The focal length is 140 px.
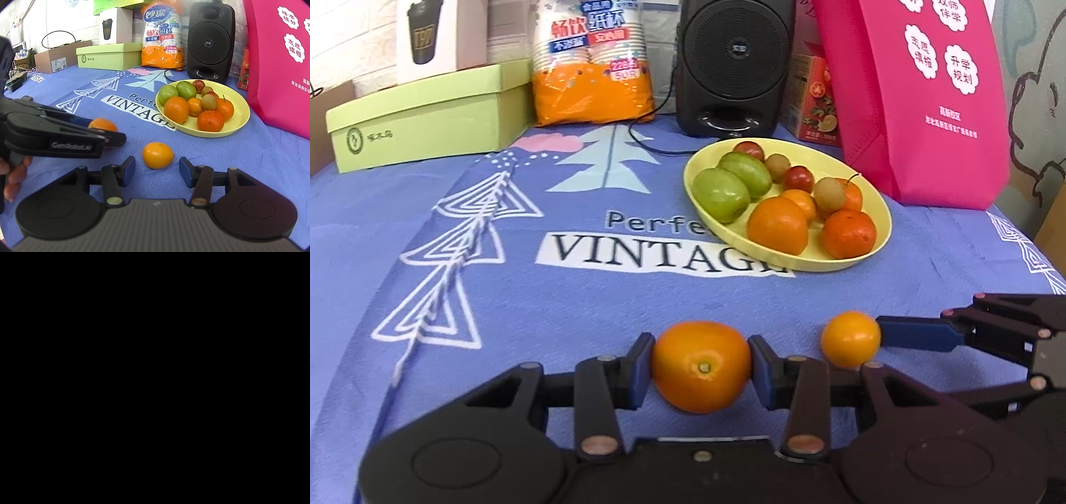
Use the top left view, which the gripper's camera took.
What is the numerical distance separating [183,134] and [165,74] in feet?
0.826

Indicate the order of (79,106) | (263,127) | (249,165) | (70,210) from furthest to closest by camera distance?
(79,106)
(263,127)
(249,165)
(70,210)

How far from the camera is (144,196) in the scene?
136 millimetres

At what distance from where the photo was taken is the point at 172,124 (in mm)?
227

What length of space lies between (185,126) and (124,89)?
0.610 feet

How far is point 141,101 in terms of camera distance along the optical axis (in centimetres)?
29.0

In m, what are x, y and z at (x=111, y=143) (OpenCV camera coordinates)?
(-0.052, 0.023, 0.162)

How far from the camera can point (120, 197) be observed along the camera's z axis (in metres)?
0.060

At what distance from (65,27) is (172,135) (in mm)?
1012

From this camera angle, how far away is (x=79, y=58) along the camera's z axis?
20.17 inches

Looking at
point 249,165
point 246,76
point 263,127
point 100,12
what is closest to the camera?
point 249,165

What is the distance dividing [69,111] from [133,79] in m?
0.200

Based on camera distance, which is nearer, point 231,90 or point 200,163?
point 200,163

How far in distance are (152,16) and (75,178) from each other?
0.490 meters

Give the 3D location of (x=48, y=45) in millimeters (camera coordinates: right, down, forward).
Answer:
(-933, -678, 844)

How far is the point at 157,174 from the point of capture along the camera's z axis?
0.158 m

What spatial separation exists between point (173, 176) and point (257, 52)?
0.272 metres

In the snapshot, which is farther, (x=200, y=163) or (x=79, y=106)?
(x=79, y=106)

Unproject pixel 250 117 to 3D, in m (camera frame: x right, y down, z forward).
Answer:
(0.179, -0.012, 0.231)

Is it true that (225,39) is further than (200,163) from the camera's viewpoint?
Yes

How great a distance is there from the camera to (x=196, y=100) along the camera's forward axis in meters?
0.234

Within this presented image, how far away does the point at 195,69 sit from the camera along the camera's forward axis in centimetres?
37.2

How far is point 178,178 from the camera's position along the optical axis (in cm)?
15.4
